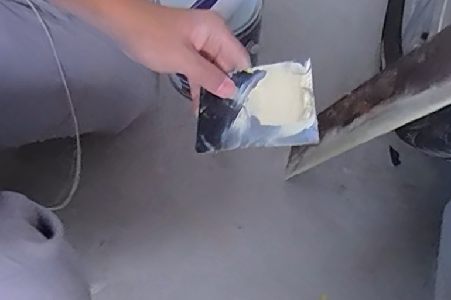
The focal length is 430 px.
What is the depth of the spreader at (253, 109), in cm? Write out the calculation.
Edge pixels: (198, 108), (316, 108)
Physical span ≈ 11.2 cm
Span in pixels = 316 − 198 = 118 px
Depth = focal length × physical span / span in pixels = 430 × 11.2 / 118 = 40.8 cm
